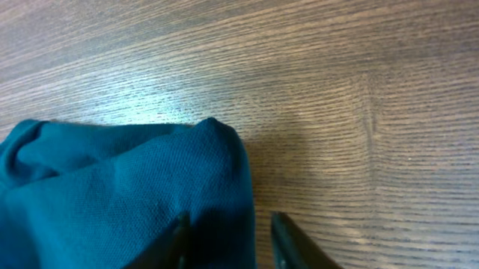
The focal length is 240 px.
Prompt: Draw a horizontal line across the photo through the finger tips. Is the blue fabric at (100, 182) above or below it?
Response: above

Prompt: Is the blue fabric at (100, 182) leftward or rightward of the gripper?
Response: left

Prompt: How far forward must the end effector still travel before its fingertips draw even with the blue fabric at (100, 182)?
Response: 3.7 cm

